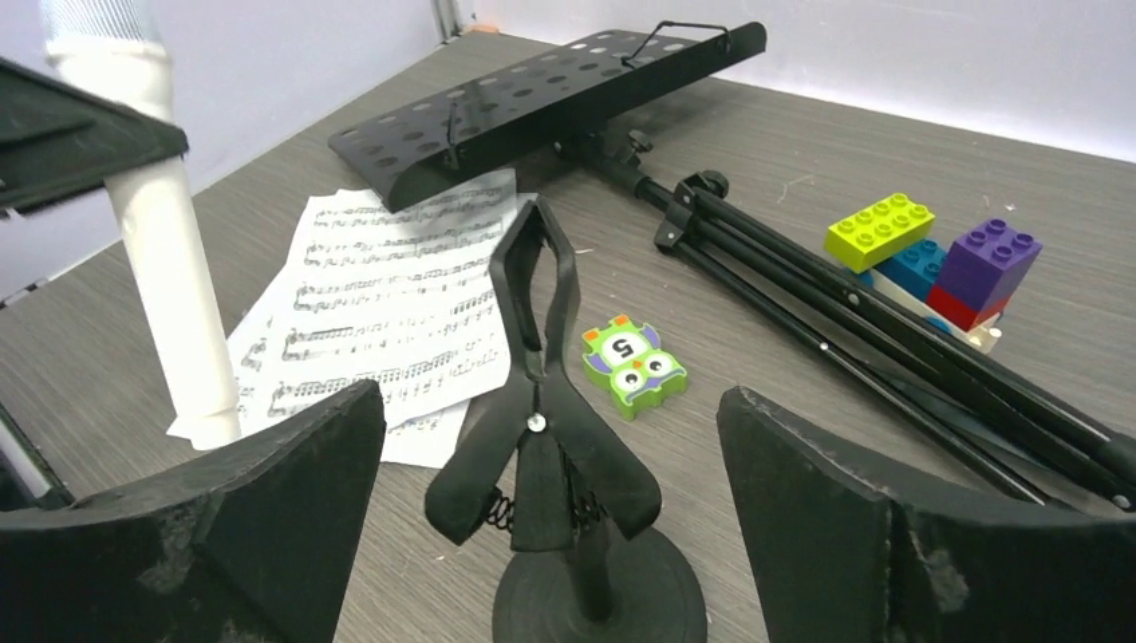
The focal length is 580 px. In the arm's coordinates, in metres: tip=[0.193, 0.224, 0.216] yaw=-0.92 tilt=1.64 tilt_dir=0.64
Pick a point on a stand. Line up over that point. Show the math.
Stand: pixel (598, 582)
Going straight down, the gripper lands at: (549, 399)
Gap right in the picture ≈ 0.001 m
Gap up in the picture ≈ 0.005 m (measured parallel to the ground, though from here the point appears below the landing spot)
Picture right, in the arm's axes = (cos(yaw), sin(yaw)) = (cos(-0.92), sin(-0.92)) = (0.606, -0.796)
Picture up, in the arm's axes = (-sin(yaw), cos(yaw)) = (0.796, 0.606)
Move = gap right × picture right + gap up × picture up = 0.001 × (0.606, -0.796) + 0.005 × (0.796, 0.606) = (0.005, 0.002) m
Target = tip + move = (0.193, 0.224) + (0.005, 0.002) = (0.198, 0.226) m
Length of the move = √(0.005² + 0.002²) = 0.005 m
Lined up already (within 0.02 m)? 0.005 < 0.02, so yes
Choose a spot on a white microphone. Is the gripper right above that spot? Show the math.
White microphone: pixel (107, 56)
Going straight down, the gripper lands at: (549, 399)
Gap right in the picture ≈ -0.195 m
Gap up in the picture ≈ 0.178 m
Picture right, in the arm's axes = (cos(yaw), sin(yaw)) = (cos(-0.92), sin(-0.92)) = (0.606, -0.796)
Picture up, in the arm's axes = (-sin(yaw), cos(yaw)) = (0.796, 0.606)
Move = gap right × picture right + gap up × picture up = -0.195 × (0.606, -0.796) + 0.178 × (0.796, 0.606) = (0.024, 0.263) m
Target = tip + move = (0.193, 0.224) + (0.024, 0.263) = (0.217, 0.487) m
Length of the move = √(0.024² + 0.263²) = 0.264 m
Lined up (within 0.02 m)? 0.264 ≥ 0.02, so no
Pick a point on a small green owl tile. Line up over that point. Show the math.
Small green owl tile: pixel (628, 365)
Going straight down, the gripper lands at: (549, 399)
Gap right in the picture ≈ 0.027 m
Gap up in the picture ≈ 0.159 m
Picture right, in the arm's axes = (cos(yaw), sin(yaw)) = (cos(-0.92), sin(-0.92)) = (0.606, -0.796)
Picture up, in the arm's axes = (-sin(yaw), cos(yaw)) = (0.796, 0.606)
Move = gap right × picture right + gap up × picture up = 0.027 × (0.606, -0.796) + 0.159 × (0.796, 0.606) = (0.143, 0.075) m
Target = tip + move = (0.193, 0.224) + (0.143, 0.075) = (0.336, 0.299) m
Length of the move = √(0.143² + 0.075²) = 0.161 m
Lined up already (within 0.02 m)? 0.161 ≥ 0.02, so no
